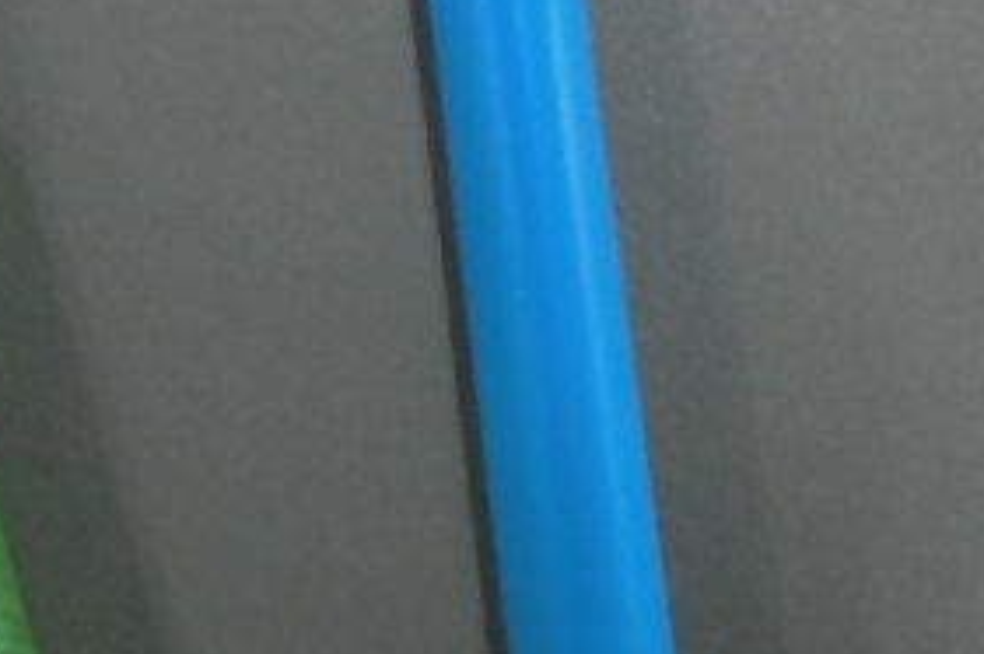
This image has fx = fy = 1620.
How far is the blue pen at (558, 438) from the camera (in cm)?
14.4
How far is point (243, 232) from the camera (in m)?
0.166
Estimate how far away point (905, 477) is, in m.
0.162
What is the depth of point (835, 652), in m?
0.158
